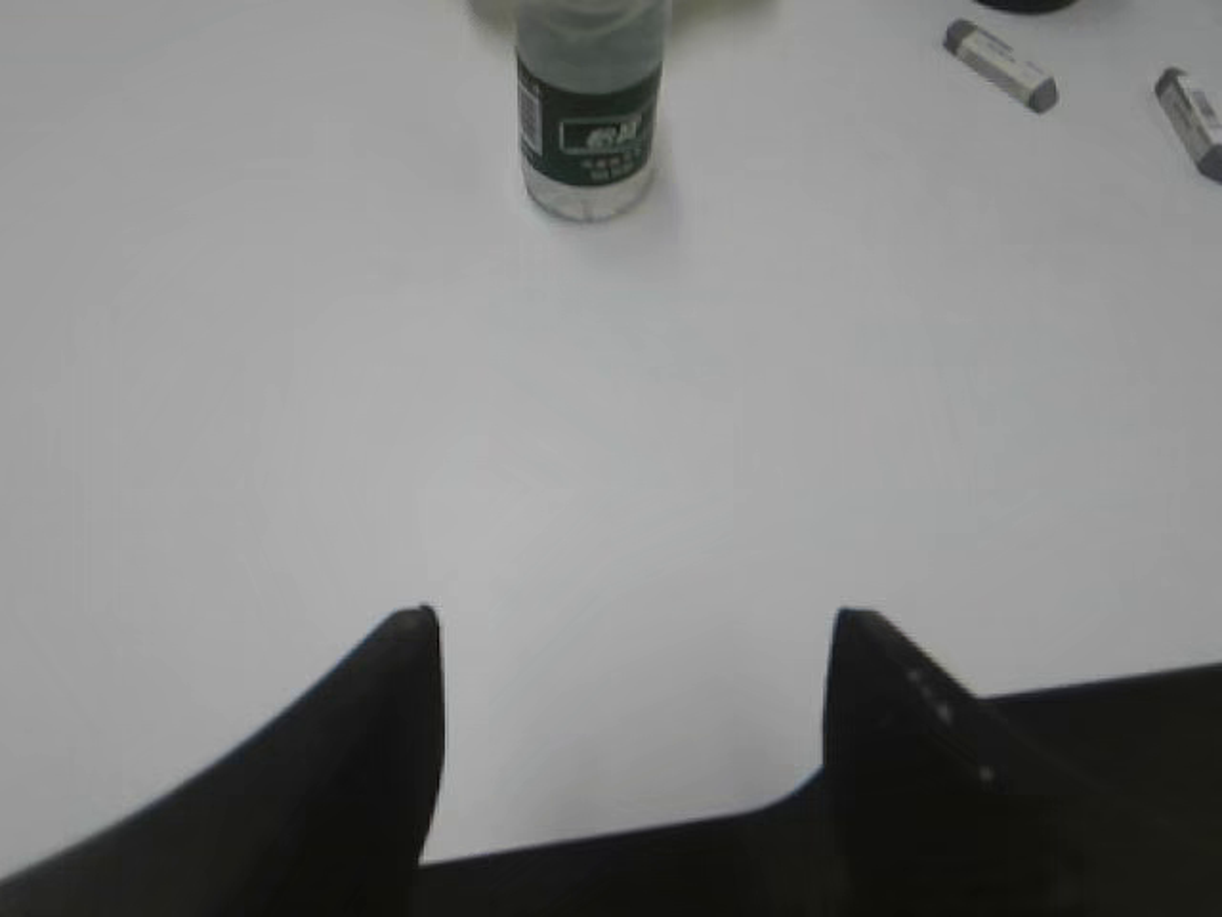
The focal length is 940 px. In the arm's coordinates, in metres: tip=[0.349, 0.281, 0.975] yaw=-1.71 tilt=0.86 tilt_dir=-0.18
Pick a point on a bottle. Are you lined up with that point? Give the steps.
Bottle: at (587, 52)
Going straight down, the gripper lands at: (589, 827)
Offset right in the image: about -0.008 m
Offset up in the image: about 0.250 m
Image right, in the arm's axes = (cos(yaw), sin(yaw)) = (cos(-1.71), sin(-1.71)) = (-0.139, -0.990)
Image up, in the arm's axes = (-sin(yaw), cos(yaw)) = (0.990, -0.139)
Move = offset right * image right + offset up * image up = -0.008 * (-0.139, -0.990) + 0.250 * (0.990, -0.139) = (0.249, -0.027) m
Target = tip + move = (0.349, 0.281) + (0.249, -0.027) = (0.598, 0.254) m
Distance to move = sqrt(0.249^2 + (-0.027)^2) = 0.250 m
Lined up (within 0.02 m)? 0.250 >= 0.02, so no
